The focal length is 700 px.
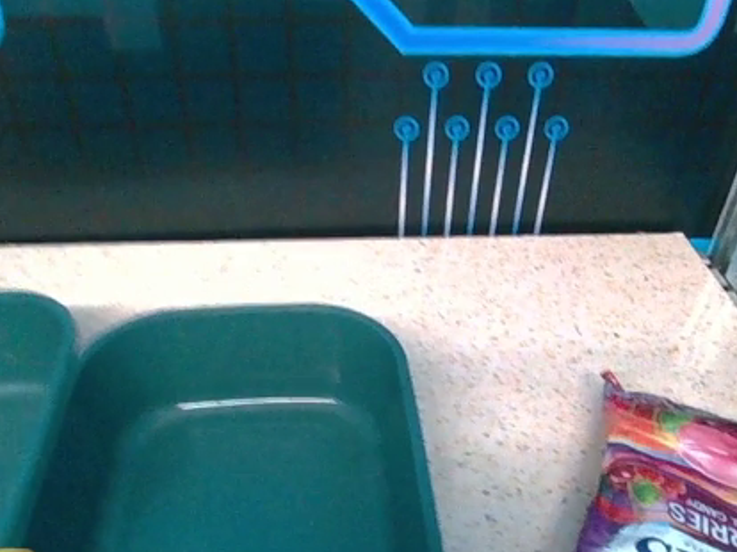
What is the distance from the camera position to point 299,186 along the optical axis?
0.530 metres

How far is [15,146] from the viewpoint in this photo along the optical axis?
1.626 ft

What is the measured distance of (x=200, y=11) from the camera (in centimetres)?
45.5

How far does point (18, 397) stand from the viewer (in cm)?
39.3

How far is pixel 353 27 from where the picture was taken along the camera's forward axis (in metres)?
0.468

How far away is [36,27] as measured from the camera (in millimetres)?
453

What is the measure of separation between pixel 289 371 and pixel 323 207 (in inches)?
7.25

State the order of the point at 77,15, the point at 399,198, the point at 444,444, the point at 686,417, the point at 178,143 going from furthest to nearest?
the point at 399,198
the point at 178,143
the point at 77,15
the point at 444,444
the point at 686,417

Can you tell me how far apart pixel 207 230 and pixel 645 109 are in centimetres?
33.9

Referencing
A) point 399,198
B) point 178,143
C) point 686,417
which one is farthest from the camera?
point 399,198

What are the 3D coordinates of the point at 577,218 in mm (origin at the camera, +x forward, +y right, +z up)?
(563, 168, 46)

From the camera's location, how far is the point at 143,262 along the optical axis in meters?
0.517

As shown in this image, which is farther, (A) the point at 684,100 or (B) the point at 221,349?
(A) the point at 684,100

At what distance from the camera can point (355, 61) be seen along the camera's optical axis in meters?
0.480

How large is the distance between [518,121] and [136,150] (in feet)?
0.903

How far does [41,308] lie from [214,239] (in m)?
0.191

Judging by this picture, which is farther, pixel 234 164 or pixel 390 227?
pixel 390 227

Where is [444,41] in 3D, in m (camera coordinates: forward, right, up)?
(0.476, 0.051, 0.156)

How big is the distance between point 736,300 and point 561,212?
0.483 ft

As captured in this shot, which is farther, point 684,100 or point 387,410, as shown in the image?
point 684,100

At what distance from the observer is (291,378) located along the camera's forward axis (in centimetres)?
39.3

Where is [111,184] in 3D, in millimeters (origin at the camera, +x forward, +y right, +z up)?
(518, -188, 67)
